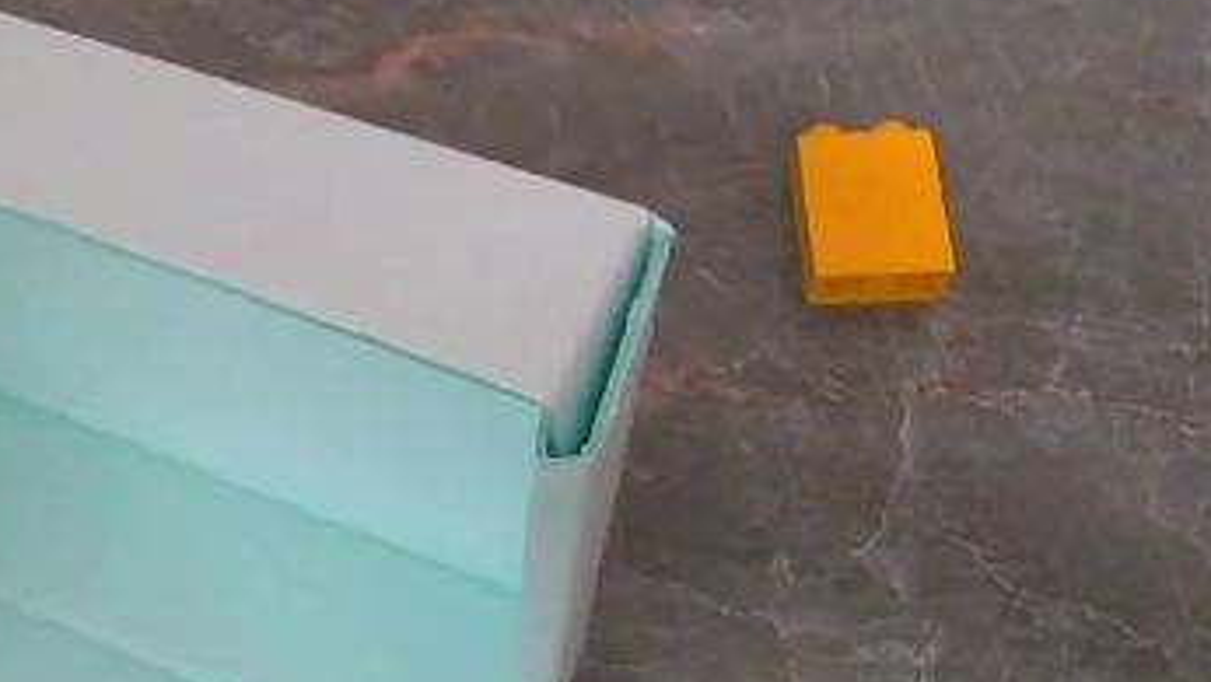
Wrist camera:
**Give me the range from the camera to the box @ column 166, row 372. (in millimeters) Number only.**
251

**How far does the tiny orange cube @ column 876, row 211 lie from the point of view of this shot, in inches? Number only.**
12.5

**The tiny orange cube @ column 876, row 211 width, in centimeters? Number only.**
3.4

